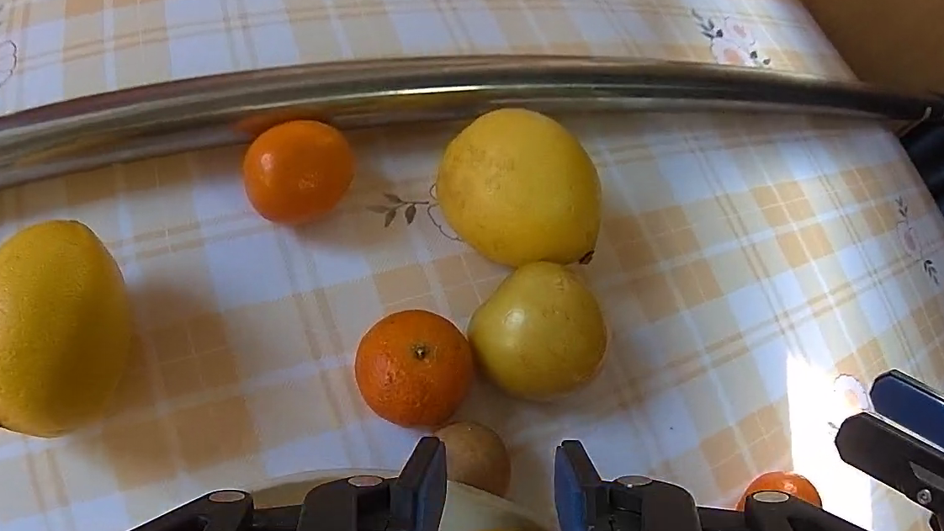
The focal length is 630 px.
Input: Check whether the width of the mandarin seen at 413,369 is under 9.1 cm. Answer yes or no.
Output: yes
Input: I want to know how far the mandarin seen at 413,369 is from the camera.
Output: 18.8 cm
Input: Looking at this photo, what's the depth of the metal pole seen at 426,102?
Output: 23.7 cm
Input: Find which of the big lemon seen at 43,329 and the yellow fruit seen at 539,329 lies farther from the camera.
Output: the yellow fruit
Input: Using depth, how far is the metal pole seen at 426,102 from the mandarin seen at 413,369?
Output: 11.0 cm
